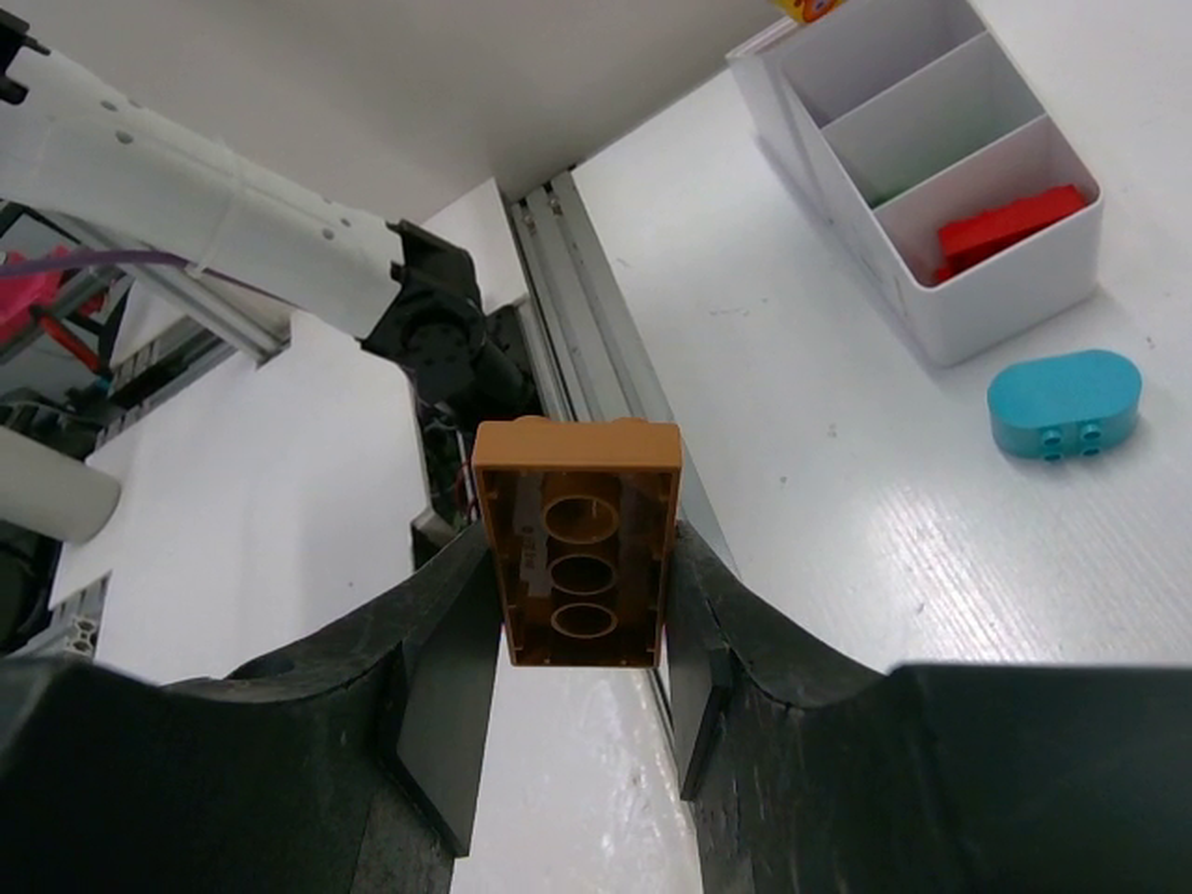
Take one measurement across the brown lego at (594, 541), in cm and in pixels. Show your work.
True size ≈ 3.2 cm
Edges: (490, 541), (673, 541)
Size in pixels = 673 − 490 = 183 px
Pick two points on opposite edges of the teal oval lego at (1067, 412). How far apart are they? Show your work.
True size ≈ 4.8 cm
Edges: (1060, 356), (1074, 456)
Size in pixels = √((1074 − 1060)² + (456 − 356)²) = 101 px
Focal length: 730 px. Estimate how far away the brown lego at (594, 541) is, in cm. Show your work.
Depth = focal length × true size ÷ size in pixels = 730 × 3.2 ÷ 183 = 12.8 cm
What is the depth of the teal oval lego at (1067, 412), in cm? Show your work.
Depth = focal length × true size ÷ size in pixels = 730 × 4.8 ÷ 101 = 34.7 cm
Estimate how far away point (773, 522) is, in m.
0.412
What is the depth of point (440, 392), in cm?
48.0
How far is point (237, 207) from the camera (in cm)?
37.1
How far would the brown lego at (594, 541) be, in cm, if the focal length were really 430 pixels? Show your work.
Depth = focal length × true size ÷ size in pixels = 430 × 3.2 ÷ 183 = 7.5 cm
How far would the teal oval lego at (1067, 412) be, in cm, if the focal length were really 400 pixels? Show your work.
Depth = focal length × true size ÷ size in pixels = 400 × 4.8 ÷ 101 = 19.0 cm
